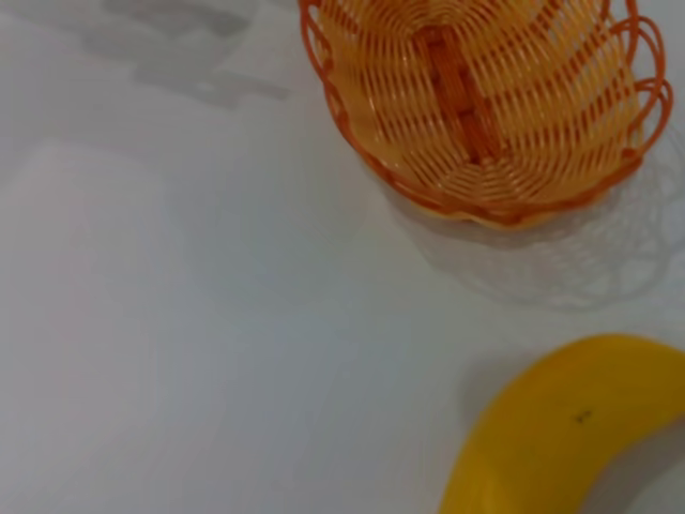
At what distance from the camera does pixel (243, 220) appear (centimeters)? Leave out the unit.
26.9
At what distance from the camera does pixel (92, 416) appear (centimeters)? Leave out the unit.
23.2
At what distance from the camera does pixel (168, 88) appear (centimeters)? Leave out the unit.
30.9
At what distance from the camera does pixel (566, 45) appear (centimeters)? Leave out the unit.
27.2
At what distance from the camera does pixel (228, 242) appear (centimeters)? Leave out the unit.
26.4
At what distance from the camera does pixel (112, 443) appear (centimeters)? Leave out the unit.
22.7
